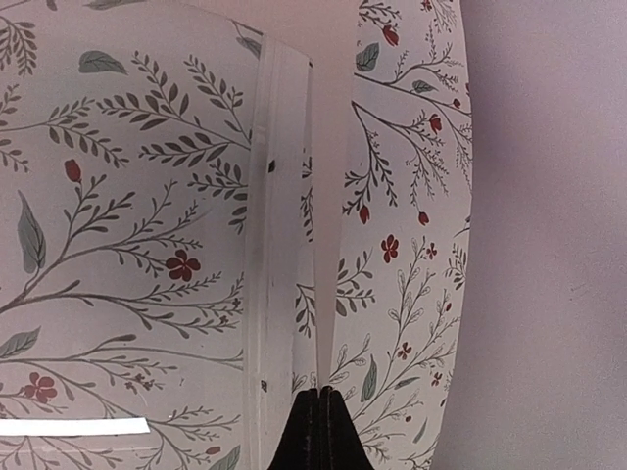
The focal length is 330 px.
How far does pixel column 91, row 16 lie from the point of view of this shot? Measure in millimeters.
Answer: about 104 millimeters
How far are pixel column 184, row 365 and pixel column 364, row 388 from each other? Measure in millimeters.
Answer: about 123 millimeters
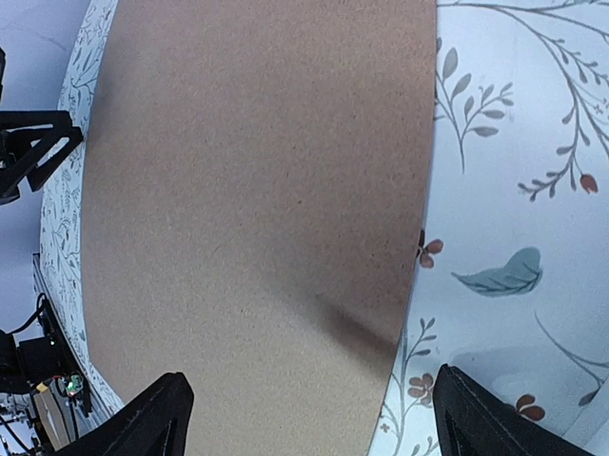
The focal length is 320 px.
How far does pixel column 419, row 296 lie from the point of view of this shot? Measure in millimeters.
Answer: about 100 millimeters
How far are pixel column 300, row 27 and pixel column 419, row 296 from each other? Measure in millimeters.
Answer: about 118 millimeters
